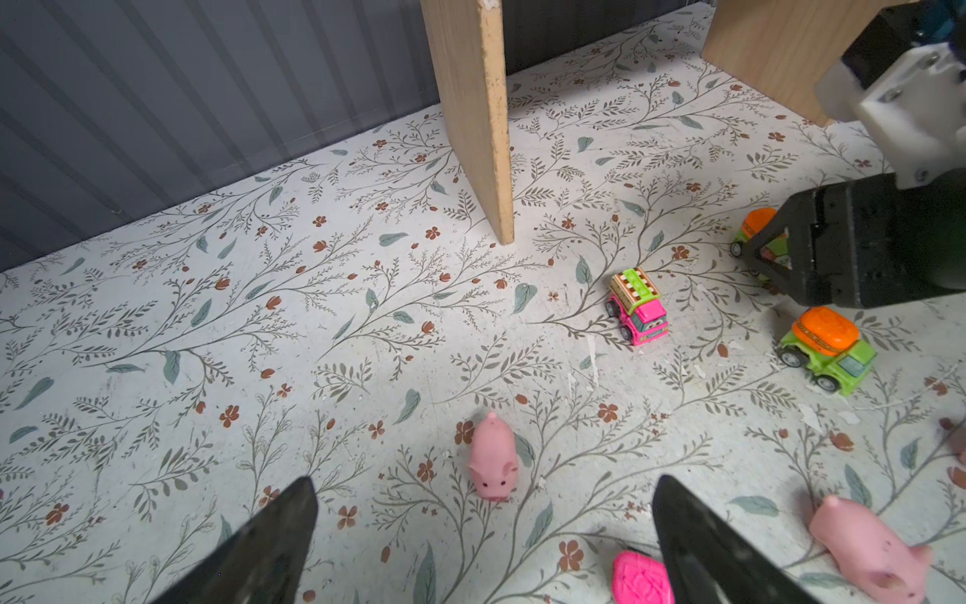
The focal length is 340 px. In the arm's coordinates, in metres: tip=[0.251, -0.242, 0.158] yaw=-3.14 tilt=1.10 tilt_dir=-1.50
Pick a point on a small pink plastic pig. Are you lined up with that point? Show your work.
Small pink plastic pig: pixel (494, 443)
Going straight down, the gripper lands at: (509, 537)
Gap right in the image ≈ -0.006 m
Gap up in the image ≈ 0.046 m
Image right, in the arm's axes = (cos(yaw), sin(yaw)) = (cos(-3.14), sin(-3.14)) = (-1.000, -0.002)
Image up, in the arm's axes = (-sin(yaw), cos(yaw)) = (0.002, -1.000)
Move = gap right × image right + gap up × image up = -0.006 × (-1.000, -0.002) + 0.046 × (0.002, -1.000) = (0.006, -0.046) m
New position = tip + move = (0.251, -0.242) + (0.006, -0.046) = (0.257, -0.288) m
Distance to move = √(0.006² + (-0.046)²) = 0.046 m
Lined up (within 0.02 m)? 0.046 ≥ 0.02, so no
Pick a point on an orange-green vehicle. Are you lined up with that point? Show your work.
Orange-green vehicle: pixel (823, 345)
Going straight down, the gripper lands at: (509, 537)
Gap right in the image ≈ 0.214 m
Gap up in the image ≈ 0.095 m
Image right, in the arm's axes = (cos(yaw), sin(yaw)) = (cos(-3.14), sin(-3.14)) = (-1.000, -0.002)
Image up, in the arm's axes = (-sin(yaw), cos(yaw)) = (0.002, -1.000)
Move = gap right × image right + gap up × image up = 0.214 × (-1.000, -0.002) + 0.095 × (0.002, -1.000) = (-0.214, -0.095) m
New position = tip + move = (0.251, -0.242) + (-0.214, -0.095) = (0.037, -0.337) m
Distance to move = √((-0.214)² + (-0.095)²) = 0.234 m
Lined up (within 0.02 m)? 0.234 ≥ 0.02, so no
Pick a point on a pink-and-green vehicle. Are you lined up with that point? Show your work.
Pink-and-green vehicle: pixel (635, 305)
Going straight down, the gripper lands at: (509, 537)
Gap right in the image ≈ 0.103 m
Gap up in the image ≈ 0.133 m
Image right, in the arm's axes = (cos(yaw), sin(yaw)) = (cos(-3.14), sin(-3.14)) = (-1.000, -0.002)
Image up, in the arm's axes = (-sin(yaw), cos(yaw)) = (0.002, -1.000)
Move = gap right × image right + gap up × image up = 0.103 × (-1.000, -0.002) + 0.133 × (0.002, -1.000) = (-0.103, -0.133) m
New position = tip + move = (0.251, -0.242) + (-0.103, -0.133) = (0.148, -0.375) m
Distance to move = √((-0.103)² + (-0.133)²) = 0.168 m
Lined up (within 0.02 m)? 0.168 ≥ 0.02, so no
